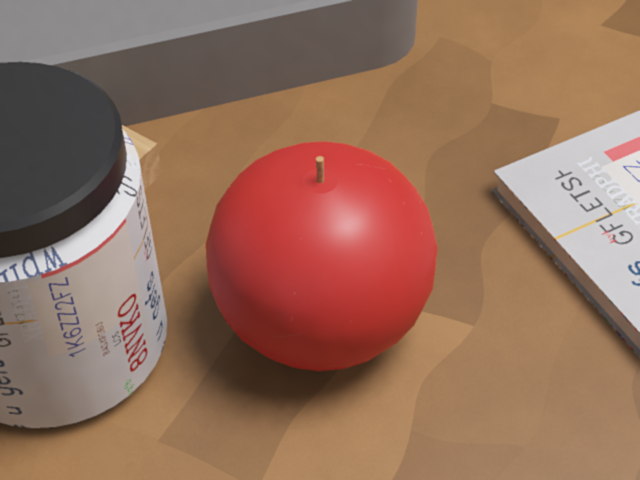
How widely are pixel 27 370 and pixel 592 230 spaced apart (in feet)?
0.726

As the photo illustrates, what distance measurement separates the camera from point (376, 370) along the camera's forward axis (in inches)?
17.08

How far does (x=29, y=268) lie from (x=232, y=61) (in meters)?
0.190

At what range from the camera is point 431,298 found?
17.95 inches

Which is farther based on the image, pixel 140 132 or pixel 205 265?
pixel 140 132

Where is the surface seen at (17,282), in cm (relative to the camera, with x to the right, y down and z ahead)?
(-9.1, 1.3, 35.4)

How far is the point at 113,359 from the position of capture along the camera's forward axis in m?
0.401

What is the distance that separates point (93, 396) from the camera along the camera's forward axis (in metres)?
0.407

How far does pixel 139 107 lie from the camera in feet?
1.696

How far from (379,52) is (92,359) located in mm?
218

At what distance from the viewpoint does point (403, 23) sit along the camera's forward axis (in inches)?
21.08

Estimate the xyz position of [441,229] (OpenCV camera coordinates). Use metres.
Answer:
(0.049, -0.004, 0.480)

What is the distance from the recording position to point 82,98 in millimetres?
376

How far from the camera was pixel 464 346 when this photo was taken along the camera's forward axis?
1.446ft

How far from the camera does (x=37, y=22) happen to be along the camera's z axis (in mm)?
567

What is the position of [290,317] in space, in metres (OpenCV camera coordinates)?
(-0.010, 0.025, 0.387)

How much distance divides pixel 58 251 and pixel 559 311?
19.7 centimetres

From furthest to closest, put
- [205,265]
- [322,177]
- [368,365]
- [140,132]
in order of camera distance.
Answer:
[140,132] → [205,265] → [368,365] → [322,177]

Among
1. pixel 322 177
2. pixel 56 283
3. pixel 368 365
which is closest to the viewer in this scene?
pixel 56 283

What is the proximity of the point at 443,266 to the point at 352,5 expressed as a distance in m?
0.127

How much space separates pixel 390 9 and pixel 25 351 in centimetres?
23.6

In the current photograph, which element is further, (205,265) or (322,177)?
(205,265)

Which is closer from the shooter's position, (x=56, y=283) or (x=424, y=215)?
(x=56, y=283)
